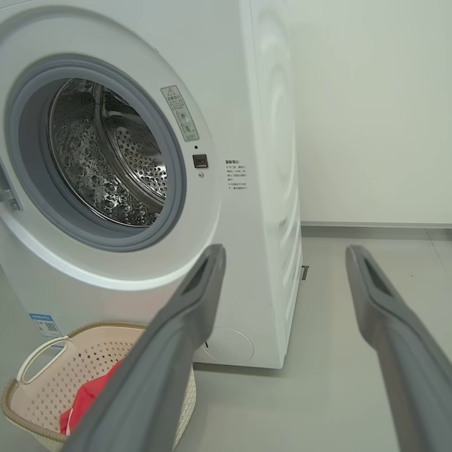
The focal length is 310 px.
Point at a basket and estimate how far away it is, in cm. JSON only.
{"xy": [37, 397], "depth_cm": 54.3}
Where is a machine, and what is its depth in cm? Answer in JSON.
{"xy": [7, 164], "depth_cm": 54.5}
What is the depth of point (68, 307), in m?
0.664
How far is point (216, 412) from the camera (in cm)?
60.5
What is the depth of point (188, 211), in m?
0.522
